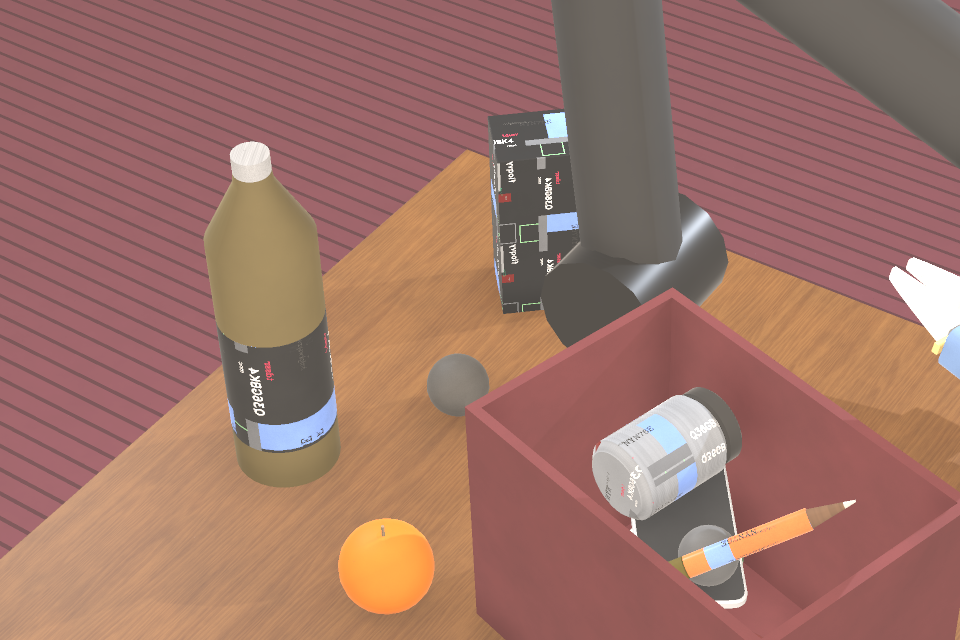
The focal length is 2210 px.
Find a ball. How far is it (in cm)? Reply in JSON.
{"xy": [456, 383], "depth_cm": 184.9}
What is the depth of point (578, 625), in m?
1.582
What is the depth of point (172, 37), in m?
3.861
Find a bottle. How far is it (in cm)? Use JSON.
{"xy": [272, 326], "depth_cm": 171.3}
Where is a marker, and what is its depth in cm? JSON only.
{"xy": [756, 539], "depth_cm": 150.3}
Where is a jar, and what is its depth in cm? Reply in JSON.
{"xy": [666, 452], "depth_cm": 156.8}
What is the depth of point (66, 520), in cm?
180.9
